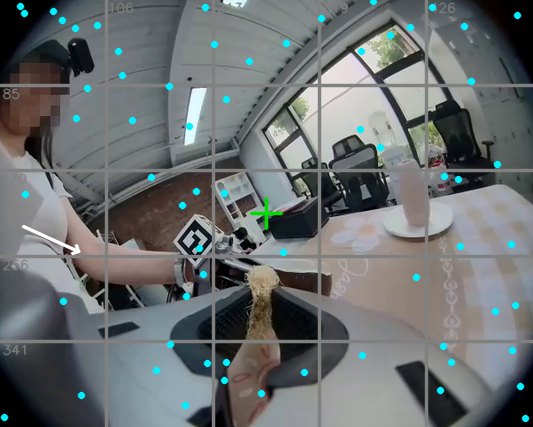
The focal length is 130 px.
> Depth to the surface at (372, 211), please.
Estimated at 34.3 cm.
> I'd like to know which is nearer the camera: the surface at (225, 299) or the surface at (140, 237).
The closer one is the surface at (225, 299).
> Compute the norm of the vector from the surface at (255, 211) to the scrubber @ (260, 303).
About 355.4 cm, straight-line.
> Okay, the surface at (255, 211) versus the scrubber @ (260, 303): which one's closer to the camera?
The scrubber @ (260, 303) is the nearer one.
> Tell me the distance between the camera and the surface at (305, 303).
I'd say 7.0 cm.
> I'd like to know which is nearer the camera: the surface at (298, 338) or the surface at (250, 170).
Looks like the surface at (298, 338).
